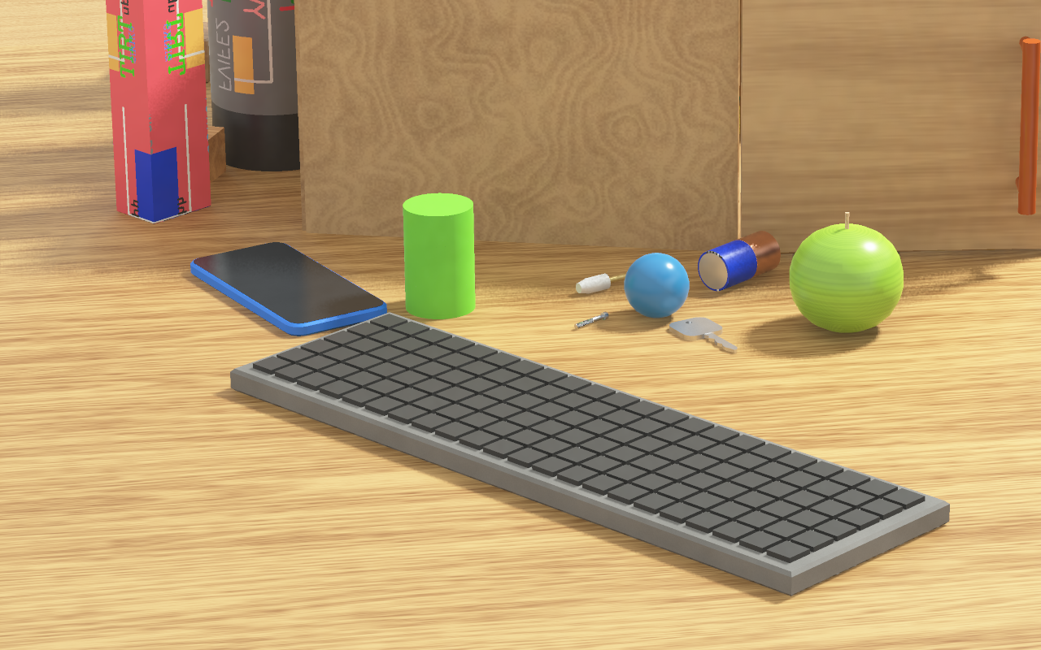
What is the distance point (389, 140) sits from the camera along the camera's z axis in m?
2.681

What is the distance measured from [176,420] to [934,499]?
0.452 metres

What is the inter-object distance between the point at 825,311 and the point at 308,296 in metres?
0.322

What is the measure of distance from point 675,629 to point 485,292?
1.671 ft

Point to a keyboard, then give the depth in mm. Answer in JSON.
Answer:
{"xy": [595, 452], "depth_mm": 2318}

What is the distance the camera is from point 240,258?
264.5cm

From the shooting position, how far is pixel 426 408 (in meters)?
2.380

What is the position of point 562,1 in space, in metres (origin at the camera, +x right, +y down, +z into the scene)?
(0.026, -0.203, 2.627)

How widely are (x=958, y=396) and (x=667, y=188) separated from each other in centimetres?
30.8

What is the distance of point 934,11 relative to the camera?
102.35 inches

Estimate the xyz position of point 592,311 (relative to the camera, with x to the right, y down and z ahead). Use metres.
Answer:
(0.044, -0.008, 2.570)

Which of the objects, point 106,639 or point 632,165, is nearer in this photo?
point 106,639

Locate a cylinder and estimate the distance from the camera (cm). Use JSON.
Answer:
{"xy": [439, 256], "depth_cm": 254.7}

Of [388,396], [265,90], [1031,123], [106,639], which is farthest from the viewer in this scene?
[265,90]

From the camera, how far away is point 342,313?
2551 millimetres

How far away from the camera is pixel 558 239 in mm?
2685

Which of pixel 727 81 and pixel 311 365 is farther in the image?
pixel 727 81

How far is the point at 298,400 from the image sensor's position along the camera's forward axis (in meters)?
2.414

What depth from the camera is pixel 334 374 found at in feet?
7.975
